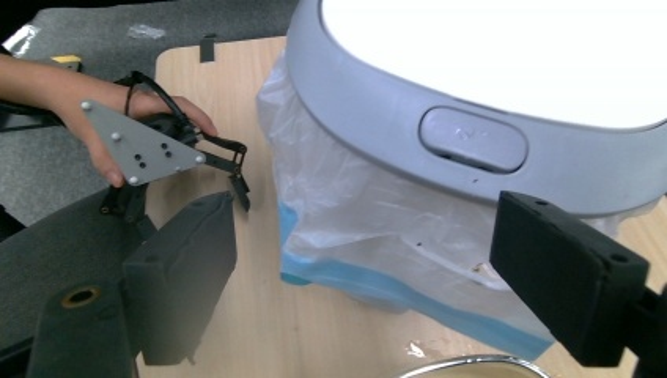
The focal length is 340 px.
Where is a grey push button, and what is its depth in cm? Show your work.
Pixel: (464, 137)
Endpoints: (420, 125), (526, 155)
Apparent size = √((526 - 420)² + (155 - 125)²) = 110 px
Real size ≈ 4.1 cm
Depth = focal length × real size / apparent size = 340 × 4.1 / 110 = 12.7 cm
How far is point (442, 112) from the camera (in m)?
0.14
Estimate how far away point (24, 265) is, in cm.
40.2
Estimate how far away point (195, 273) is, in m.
0.07
